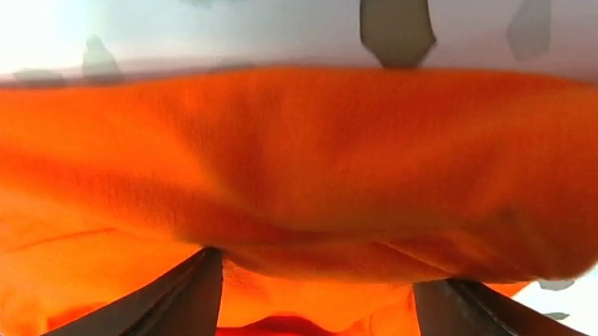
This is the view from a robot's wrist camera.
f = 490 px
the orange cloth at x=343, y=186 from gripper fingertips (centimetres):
5.6
